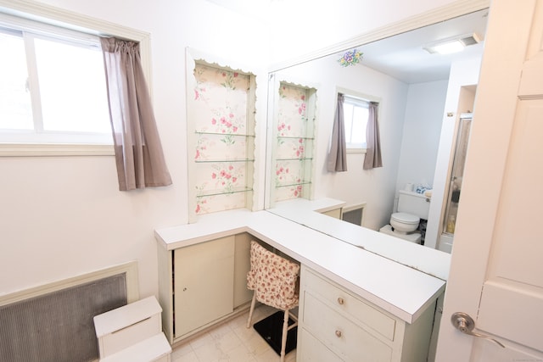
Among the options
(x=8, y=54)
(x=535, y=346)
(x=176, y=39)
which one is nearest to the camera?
(x=535, y=346)

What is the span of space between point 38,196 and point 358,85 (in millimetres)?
2025

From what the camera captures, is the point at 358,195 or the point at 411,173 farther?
the point at 358,195

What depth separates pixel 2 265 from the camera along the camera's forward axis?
1.32m

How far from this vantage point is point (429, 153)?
4.22 feet

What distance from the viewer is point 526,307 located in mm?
706

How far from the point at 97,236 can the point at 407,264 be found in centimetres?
188

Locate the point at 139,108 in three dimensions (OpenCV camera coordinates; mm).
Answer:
(-837, -458, 1538)

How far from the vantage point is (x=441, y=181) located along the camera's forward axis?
123 centimetres

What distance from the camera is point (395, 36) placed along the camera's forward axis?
1344 mm

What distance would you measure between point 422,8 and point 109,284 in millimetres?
2446

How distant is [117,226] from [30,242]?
42 cm

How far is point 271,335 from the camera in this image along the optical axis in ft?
6.15

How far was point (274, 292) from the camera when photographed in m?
1.63

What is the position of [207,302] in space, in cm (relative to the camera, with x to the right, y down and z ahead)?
(-49, 92, 184)

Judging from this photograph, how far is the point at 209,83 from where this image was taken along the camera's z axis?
77.0 inches

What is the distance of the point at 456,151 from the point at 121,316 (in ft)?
6.96

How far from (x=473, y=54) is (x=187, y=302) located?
219 cm

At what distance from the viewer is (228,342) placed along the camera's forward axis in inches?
71.5

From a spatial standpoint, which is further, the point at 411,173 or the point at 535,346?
the point at 411,173

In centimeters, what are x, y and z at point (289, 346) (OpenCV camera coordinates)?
(14, 123, 180)

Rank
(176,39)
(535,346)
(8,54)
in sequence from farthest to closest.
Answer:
(176,39) > (8,54) > (535,346)
